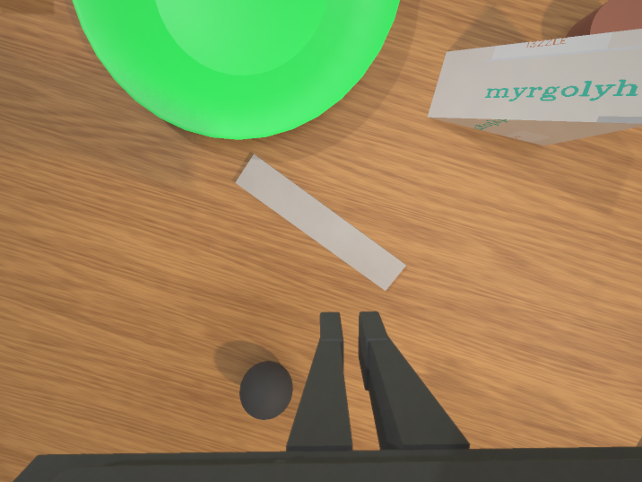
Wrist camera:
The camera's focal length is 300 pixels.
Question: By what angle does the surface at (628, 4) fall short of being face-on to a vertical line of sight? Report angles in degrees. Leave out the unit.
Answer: 0

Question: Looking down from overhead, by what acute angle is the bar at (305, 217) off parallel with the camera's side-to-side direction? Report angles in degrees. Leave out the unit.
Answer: 36

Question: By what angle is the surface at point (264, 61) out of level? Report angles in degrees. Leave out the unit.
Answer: 0

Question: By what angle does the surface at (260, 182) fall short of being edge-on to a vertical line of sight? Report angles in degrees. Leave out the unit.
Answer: 90

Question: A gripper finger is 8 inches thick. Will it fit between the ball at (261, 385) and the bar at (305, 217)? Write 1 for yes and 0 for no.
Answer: 0

